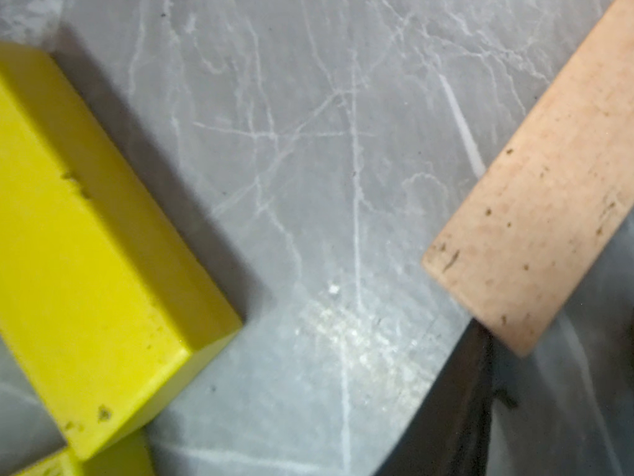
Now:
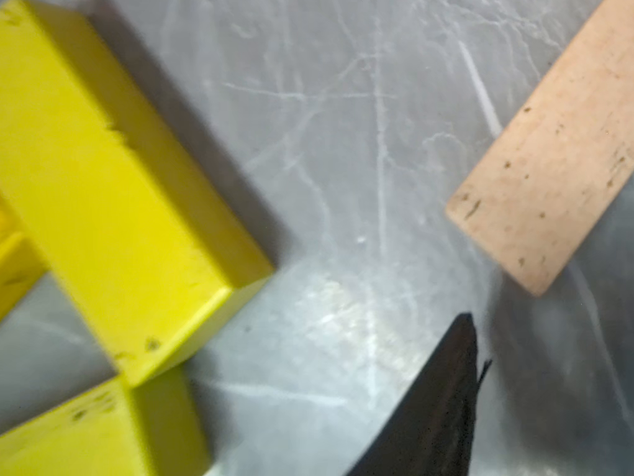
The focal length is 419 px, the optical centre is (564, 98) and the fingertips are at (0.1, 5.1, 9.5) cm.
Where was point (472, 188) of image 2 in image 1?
[451, 238]
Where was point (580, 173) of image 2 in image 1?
[567, 220]
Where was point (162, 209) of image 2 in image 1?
[116, 264]
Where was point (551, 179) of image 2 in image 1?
[536, 227]
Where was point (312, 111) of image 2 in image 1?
[284, 151]
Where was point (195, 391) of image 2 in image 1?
[156, 458]
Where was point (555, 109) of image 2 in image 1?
[539, 150]
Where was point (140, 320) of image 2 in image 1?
[92, 387]
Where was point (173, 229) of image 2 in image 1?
[128, 286]
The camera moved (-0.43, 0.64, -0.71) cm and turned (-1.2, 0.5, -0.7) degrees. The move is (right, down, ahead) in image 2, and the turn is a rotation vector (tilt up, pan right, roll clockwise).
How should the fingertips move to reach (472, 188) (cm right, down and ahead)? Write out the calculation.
Match in image 1: (451, 238)
Lens distortion: small
Corrected for the turn = (451, 238) rotated by (1.2, -0.5, 0.7) degrees = (446, 227)
Disparity in y = 227 − 188 = 39 px
Pixels from centre = 227 − 98 = 129 px
Depth = (focal length × move down − pixels from centre × move ahead) / disparity = (419 × 0.64 − 129 × (-0.71)) / 39 = (268.16 − (-91.59)) / 39 = 359.75 / 39 = 9.2 cm
Right of the camera = (x − centre x) × depth / focal length = (472 − 564) × 9.2 / 419 = -2.0 cm
Down from the camera = (y − centre y) × depth / focal length = (188 − 98) × 9.2 / 419 = 2.0 cm
From the fingertips = (right, down, depth) − fingertips = (-2.0, 2.0, 9.2) − (0.1, 5.1, 9.5) = (-2.1, -3.1, -0.3) cm
Between the fingers? no
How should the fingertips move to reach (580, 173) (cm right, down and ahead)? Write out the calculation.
Match in image 1: (567, 220)
Lens distortion: small
Corrected for the turn = (567, 220) rotated by (1.2, -0.5, 0.7) degrees = (562, 211)
Disparity in y = 211 − 173 = 38 px
Pixels from centre = 211 − 98 = 113 px
Depth = (focal length × move down − pixels from centre × move ahead) / disparity = (419 × 0.64 − 113 × (-0.71)) / 38 = (268.16 − (-80.23)) / 38 = 348.39 / 38 = 9.2 cm
Right of the camera = (x − centre x) × depth / focal length = (580 − 564) × 9.2 / 419 = 0.4 cm
Down from the camera = (y − centre y) × depth / focal length = (173 − 98) × 9.2 / 419 = 1.6 cm
From the fingertips = (right, down, depth) − fingertips = (0.4, 1.6, 9.2) − (0.1, 5.1, 9.5) = (0.3, -3.5, -0.3) cm
Between the fingers? no
